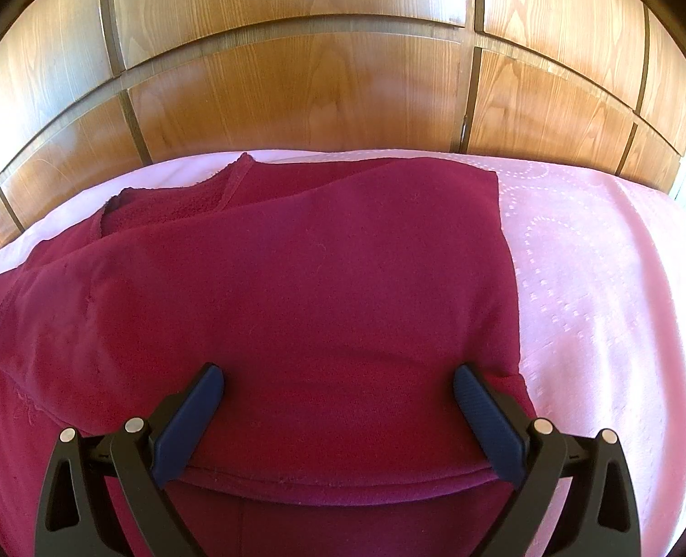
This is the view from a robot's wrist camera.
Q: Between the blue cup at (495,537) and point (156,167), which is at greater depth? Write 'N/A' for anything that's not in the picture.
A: N/A
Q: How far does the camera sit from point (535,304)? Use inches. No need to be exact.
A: roughly 5in
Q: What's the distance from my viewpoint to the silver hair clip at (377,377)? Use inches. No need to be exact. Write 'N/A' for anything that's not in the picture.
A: N/A
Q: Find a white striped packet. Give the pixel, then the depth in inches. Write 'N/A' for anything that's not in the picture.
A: N/A
